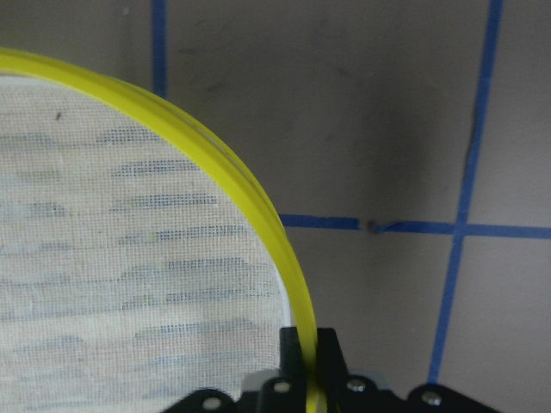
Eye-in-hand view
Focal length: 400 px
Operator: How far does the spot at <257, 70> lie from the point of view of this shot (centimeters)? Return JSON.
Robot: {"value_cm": 28.6}
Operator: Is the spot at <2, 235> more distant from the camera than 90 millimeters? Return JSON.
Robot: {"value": true}
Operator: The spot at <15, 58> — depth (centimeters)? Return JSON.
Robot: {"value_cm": 12.1}
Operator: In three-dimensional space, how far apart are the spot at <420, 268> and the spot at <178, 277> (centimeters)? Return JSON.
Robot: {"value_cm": 23.2}
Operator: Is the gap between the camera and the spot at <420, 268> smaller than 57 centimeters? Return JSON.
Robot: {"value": true}
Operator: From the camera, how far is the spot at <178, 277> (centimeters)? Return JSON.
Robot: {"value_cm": 16.6}
